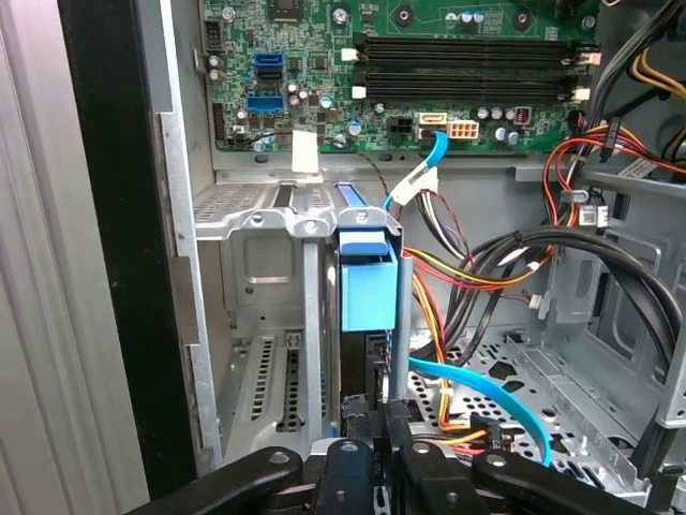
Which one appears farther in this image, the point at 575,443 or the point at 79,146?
the point at 79,146

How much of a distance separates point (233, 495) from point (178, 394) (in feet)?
0.219

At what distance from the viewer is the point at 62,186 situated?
0.946ft

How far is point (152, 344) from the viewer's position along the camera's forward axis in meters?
0.141

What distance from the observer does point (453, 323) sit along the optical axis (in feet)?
0.875

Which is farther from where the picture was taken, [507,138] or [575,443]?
[507,138]

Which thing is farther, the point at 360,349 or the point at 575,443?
the point at 575,443

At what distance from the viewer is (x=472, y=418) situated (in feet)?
0.826

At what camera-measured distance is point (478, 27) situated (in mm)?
265

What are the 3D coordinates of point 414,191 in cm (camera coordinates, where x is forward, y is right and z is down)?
(23.9, 4.0, -4.0)

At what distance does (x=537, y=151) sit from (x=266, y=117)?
7.58 inches

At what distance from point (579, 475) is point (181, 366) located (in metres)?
0.205

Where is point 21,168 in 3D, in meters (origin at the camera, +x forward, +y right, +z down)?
(0.282, -0.216, -0.063)

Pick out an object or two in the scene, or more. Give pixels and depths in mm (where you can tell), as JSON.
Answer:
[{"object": "blue data cable", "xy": [483, 392]}, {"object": "disk", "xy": [369, 282], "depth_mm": 159}]

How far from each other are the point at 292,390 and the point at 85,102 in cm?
18.7

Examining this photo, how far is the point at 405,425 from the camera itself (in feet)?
0.435

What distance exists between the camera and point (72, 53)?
113mm

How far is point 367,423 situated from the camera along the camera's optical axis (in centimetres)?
14.7
